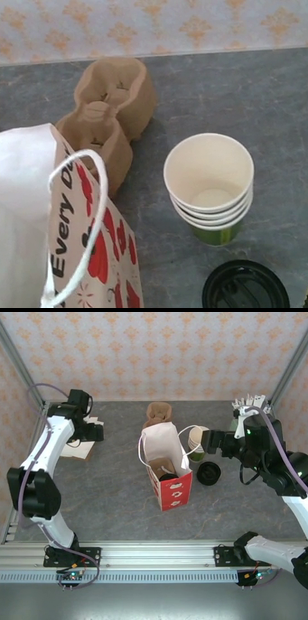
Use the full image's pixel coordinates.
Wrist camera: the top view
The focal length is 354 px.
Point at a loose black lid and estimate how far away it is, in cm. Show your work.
Pixel: (246, 303)
Endpoints: (202, 304), (289, 304)
Apparent size = 289 − 202 = 87 px
True size ≈ 8.9 cm
Depth = focal length × true size ÷ apparent size = 354 × 8.9 ÷ 87 = 36.2 cm
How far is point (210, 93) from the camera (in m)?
0.607
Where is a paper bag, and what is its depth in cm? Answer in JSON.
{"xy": [97, 255], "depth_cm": 30.9}
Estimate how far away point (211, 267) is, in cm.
45.8
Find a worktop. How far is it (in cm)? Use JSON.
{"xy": [286, 110], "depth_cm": 55.2}
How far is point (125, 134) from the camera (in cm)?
53.1
